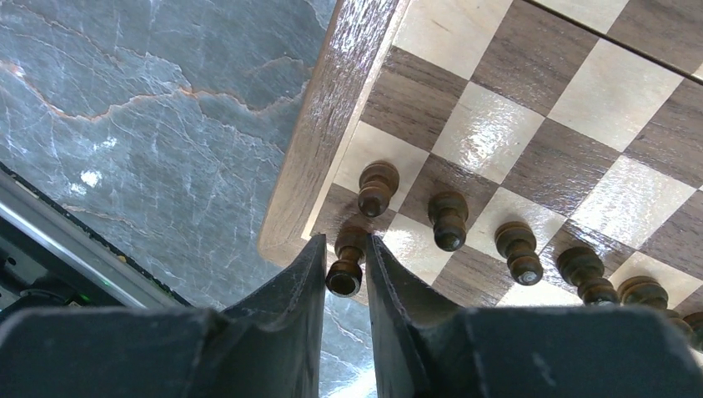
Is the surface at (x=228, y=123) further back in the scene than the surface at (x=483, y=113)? yes
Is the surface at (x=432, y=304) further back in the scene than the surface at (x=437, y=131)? no
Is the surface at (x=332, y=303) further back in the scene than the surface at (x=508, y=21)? yes
